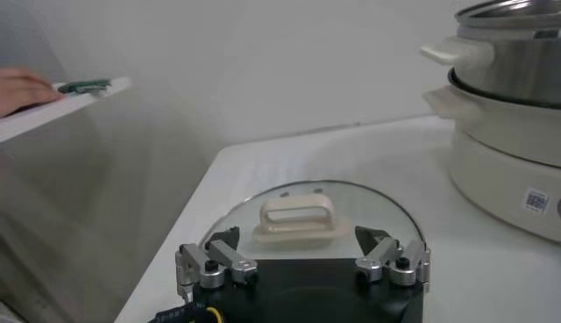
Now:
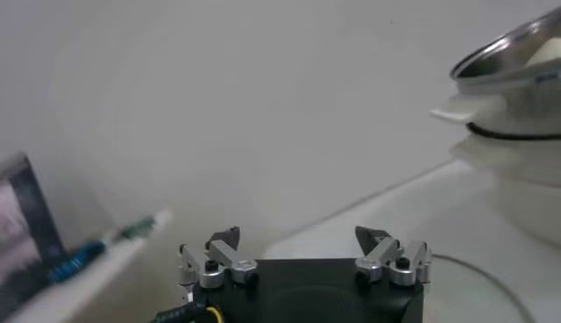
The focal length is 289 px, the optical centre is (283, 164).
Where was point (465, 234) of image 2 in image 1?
[406, 180]
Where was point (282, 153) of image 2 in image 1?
[263, 56]
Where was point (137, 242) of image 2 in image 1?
[86, 97]
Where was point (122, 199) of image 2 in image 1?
[79, 54]
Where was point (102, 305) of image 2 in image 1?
[44, 159]
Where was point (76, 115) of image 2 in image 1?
out of view
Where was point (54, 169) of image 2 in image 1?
out of view
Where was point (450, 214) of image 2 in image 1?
[400, 161]
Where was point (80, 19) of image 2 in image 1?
out of view
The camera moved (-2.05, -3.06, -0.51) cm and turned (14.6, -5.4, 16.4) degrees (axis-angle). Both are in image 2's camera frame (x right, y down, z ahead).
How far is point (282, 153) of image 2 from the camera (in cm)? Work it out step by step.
In image 1: (263, 56)
Lens distortion: small
Corrected for the turn = (263, 56) rotated by (-14.6, 5.4, -16.4) degrees = (273, 139)
Shift in y = 139 - 153 = -14 px
Pixels from centre = 139 - 164 = -25 px
Depth = (focal length * move down - pixels from centre * move ahead) / shift = (289 * (-3.06) - (-25) * (-0.51)) / (-14) = (-884.34 - 12.75) / (-14) = -897.09 / (-14) = 64.1 cm
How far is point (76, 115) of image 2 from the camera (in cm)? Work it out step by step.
In image 1: out of view, so can't triangulate
Depth by eye: about 63.1 cm
